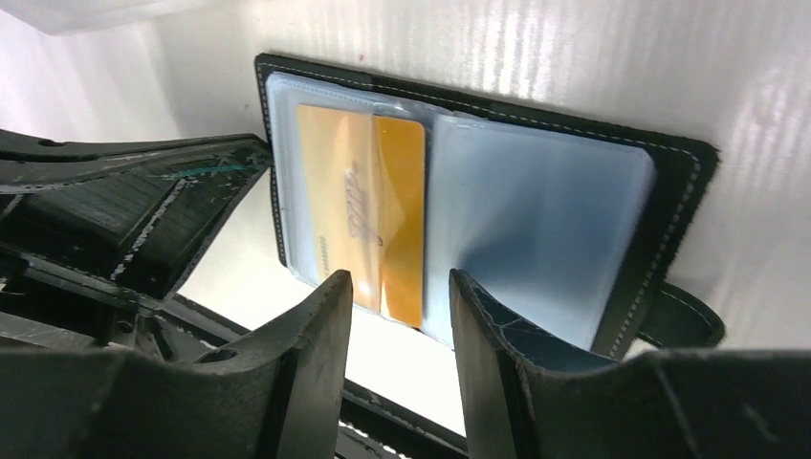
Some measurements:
Q: Is the gold card located at (x=361, y=148) less than 31 millimeters away from the gripper tips or not? Write 1 for yes and 0 for no.
A: 0
Q: To grab the black card holder located at (x=685, y=158), do I steer left or right?
A: right
Q: In this picture, how far from the camera is the black card holder located at (x=685, y=158)?
A: 101 millimeters
